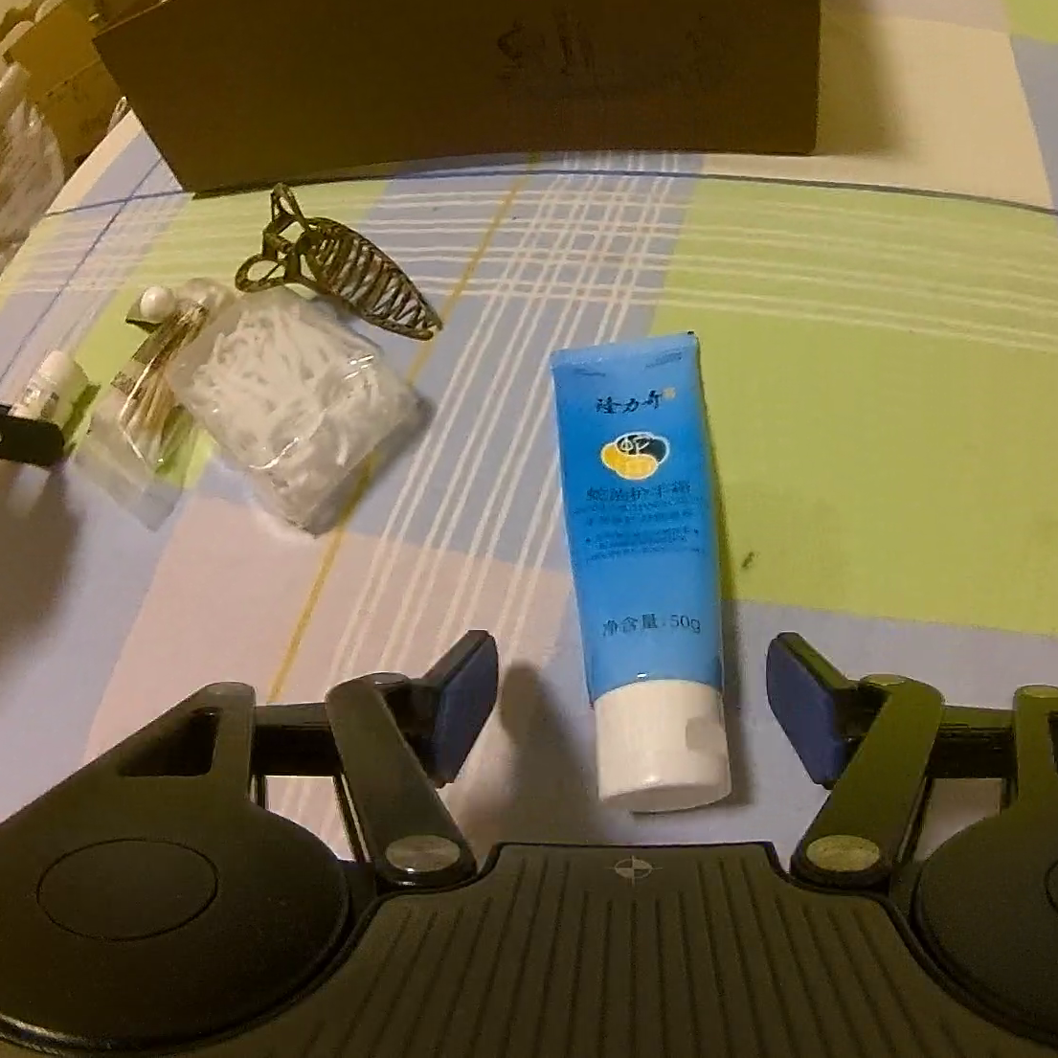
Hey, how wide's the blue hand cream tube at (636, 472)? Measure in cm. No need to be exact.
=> 3 centimetres
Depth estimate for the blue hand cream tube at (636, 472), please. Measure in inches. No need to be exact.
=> 7 inches
